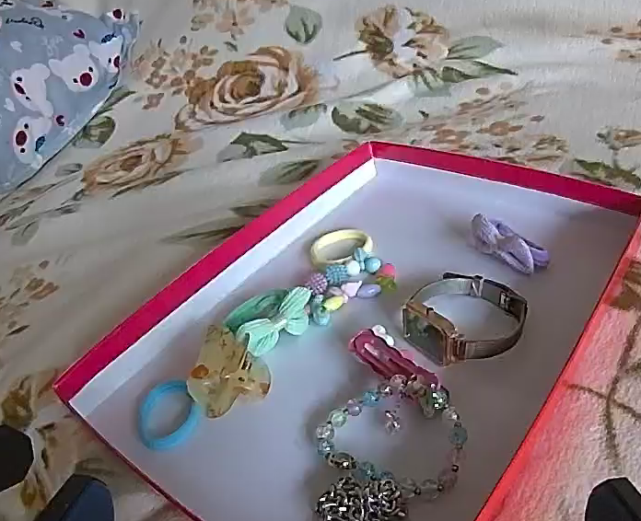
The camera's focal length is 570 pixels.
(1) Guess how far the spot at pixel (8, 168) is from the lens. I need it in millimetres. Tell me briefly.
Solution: The spot at pixel (8, 168) sits about 649 mm away.
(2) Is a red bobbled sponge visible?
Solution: no
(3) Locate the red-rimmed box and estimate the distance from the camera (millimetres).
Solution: (518, 457), 187 mm
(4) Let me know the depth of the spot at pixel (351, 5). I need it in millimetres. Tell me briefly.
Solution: It's roughly 583 mm from the lens.
